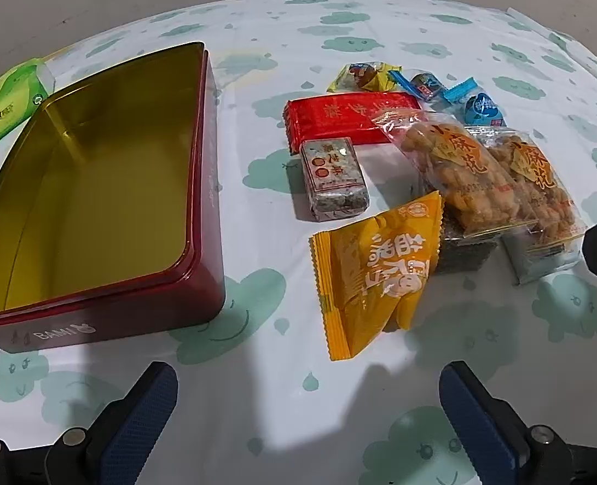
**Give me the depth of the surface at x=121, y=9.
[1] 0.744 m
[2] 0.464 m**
[1]

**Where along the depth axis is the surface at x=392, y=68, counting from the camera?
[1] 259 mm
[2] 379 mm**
[1]

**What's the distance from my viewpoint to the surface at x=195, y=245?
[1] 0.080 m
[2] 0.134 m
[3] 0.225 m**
[2]

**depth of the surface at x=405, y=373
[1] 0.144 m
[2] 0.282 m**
[1]

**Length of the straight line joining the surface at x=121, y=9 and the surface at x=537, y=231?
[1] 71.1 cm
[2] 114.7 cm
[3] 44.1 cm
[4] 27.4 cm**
[2]

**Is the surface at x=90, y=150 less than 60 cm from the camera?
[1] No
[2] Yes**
[2]

